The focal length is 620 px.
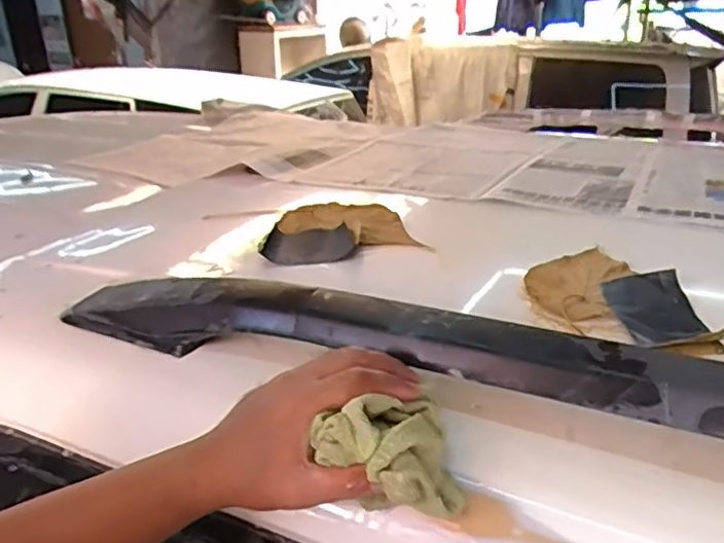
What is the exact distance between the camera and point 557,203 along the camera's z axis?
0.78 meters

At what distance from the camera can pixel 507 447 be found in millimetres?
408

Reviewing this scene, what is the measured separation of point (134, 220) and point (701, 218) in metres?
0.83

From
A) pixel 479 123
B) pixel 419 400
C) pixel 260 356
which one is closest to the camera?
pixel 419 400

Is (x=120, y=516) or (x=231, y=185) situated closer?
(x=120, y=516)

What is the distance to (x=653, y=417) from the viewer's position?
14.62 inches

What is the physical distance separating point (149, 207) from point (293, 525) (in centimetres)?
73.1

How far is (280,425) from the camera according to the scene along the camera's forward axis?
39.5cm

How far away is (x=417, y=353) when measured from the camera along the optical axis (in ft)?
1.48

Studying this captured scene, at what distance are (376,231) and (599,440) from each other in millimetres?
390

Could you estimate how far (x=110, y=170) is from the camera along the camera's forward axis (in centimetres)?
115.0

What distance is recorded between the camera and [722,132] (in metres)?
1.22

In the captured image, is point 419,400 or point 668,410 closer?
point 668,410

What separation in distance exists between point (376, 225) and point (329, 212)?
77mm

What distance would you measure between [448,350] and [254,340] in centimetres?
17.0

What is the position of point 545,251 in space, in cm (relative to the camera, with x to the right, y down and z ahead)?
(19.2, -2.1, 64.4)

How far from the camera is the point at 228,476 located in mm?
402

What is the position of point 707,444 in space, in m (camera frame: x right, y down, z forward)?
(0.225, 0.113, 0.394)

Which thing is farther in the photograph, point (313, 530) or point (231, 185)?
point (231, 185)

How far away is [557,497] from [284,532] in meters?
0.19

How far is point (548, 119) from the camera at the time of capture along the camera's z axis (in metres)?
1.41

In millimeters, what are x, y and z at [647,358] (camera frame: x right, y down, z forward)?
(184, 56, 393)

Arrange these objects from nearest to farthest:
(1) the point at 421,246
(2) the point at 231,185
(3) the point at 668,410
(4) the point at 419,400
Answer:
(3) the point at 668,410
(4) the point at 419,400
(1) the point at 421,246
(2) the point at 231,185
